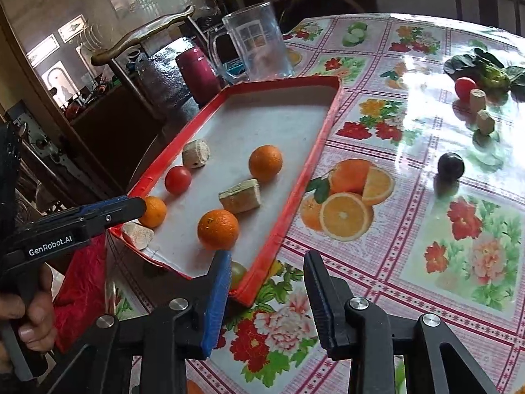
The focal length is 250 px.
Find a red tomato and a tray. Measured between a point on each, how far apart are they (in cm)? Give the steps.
Red tomato: pixel (177, 178), depth ≈ 27.8 cm
Tray: pixel (290, 114), depth ≈ 32.7 cm
Gap across the image ≈ 16.3 cm
Depth gap = 32.7 - 27.8 = 4.9 cm
Total distance = √(gap across the image² + depth gap²) = √(16.3² + 4.9²) = 17.0 cm
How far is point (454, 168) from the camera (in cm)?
16.8
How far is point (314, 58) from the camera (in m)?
0.43
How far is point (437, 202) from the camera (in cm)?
17.3
